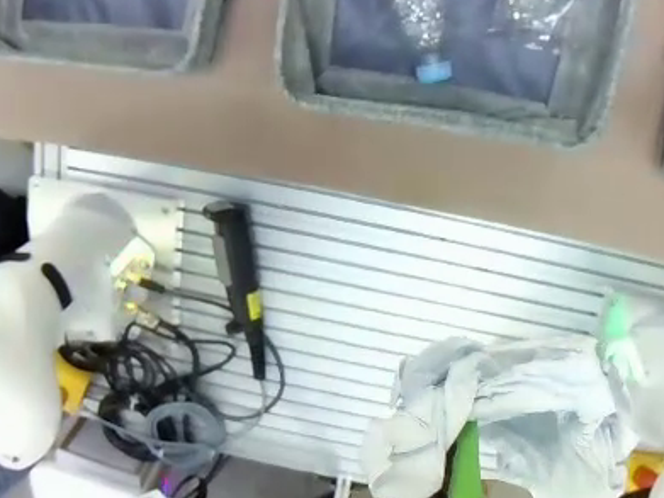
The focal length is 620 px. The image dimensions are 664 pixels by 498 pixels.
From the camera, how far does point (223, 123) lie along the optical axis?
617 mm

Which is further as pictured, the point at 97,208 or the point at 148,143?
the point at 97,208

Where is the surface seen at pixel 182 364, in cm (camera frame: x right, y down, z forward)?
(-22.8, 17.1, 90.4)

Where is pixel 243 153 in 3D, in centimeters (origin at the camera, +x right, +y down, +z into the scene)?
(-9.1, -9.8, 62.6)

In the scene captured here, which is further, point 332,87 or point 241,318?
point 241,318

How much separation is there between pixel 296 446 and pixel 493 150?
582mm

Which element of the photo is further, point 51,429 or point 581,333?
point 581,333

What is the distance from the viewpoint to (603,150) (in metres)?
0.562

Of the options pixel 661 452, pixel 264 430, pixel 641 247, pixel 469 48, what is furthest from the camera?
pixel 264 430

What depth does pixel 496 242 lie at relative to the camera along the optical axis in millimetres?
772

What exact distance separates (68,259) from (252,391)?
353 mm

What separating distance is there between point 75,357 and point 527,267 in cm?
70.1

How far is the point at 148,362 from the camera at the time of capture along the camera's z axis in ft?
2.998

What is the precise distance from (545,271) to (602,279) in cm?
7.8

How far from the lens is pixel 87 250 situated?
0.741 meters

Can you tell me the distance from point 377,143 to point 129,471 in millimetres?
704

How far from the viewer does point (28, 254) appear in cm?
67.2

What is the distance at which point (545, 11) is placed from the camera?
514mm

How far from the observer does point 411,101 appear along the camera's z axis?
0.568 m

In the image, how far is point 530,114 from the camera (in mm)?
548

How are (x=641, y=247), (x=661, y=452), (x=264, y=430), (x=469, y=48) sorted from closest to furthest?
(x=469, y=48) < (x=641, y=247) < (x=661, y=452) < (x=264, y=430)

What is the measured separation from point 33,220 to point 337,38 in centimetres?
56.0

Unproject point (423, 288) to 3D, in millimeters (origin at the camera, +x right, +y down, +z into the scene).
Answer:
(121, 52, 811)
